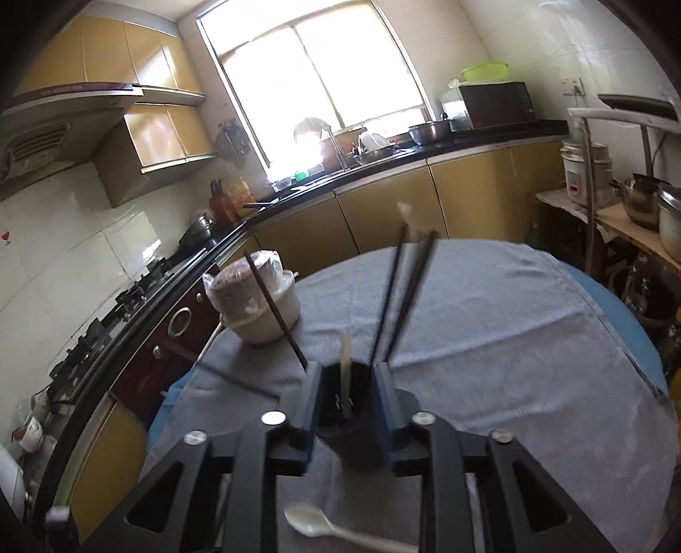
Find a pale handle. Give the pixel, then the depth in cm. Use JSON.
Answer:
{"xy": [345, 362], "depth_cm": 24.1}

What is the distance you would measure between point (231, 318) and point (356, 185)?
0.811 meters

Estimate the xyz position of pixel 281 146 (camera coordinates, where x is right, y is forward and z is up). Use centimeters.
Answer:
(-42.0, 148.0, 100.8)

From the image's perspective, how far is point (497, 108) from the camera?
884mm

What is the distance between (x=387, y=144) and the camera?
115.7 centimetres

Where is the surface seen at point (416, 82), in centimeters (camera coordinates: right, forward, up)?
(44.9, 117.9, 136.7)

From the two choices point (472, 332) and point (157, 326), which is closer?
point (472, 332)

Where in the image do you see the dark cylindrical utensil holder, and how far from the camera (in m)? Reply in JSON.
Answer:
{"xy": [355, 430], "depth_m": 0.184}

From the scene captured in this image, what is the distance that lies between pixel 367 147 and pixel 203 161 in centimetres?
103.1

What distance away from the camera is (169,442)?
0.355 meters

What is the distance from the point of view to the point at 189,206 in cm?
147.2

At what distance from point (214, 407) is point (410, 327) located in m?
0.372

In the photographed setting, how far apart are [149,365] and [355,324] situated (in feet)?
1.622

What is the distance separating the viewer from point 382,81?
1.211 m

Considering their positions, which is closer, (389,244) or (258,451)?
(258,451)

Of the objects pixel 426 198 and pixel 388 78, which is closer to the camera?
pixel 426 198

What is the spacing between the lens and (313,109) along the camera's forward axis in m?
1.338

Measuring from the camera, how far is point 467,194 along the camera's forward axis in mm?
1006

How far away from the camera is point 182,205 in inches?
55.42
